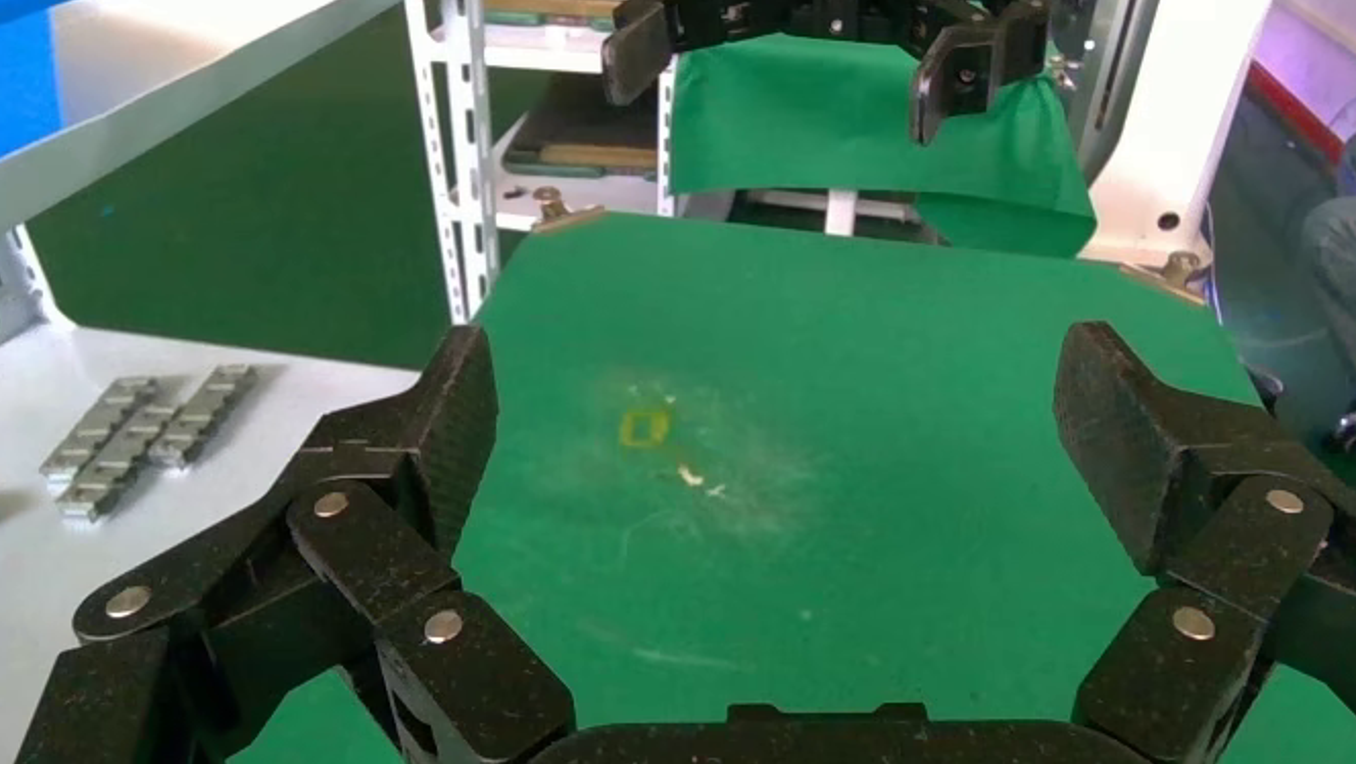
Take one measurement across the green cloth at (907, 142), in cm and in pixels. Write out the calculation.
Actual span ~ 75.6 cm
Endpoints: (677, 97), (1084, 178)
Span in pixels = sqrt((1084 - 677)**2 + (178 - 97)**2) = 415 px
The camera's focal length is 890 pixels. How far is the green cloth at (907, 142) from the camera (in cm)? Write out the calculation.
Depth = focal length * actual span / span in pixels = 890 * 75.6 / 415 = 162.1 cm
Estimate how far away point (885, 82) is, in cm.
163.7
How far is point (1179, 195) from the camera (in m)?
2.52
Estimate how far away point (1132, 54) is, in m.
2.53
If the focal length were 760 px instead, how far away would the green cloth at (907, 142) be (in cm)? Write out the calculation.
Depth = focal length * actual span / span in pixels = 760 * 75.6 / 415 = 138.4 cm
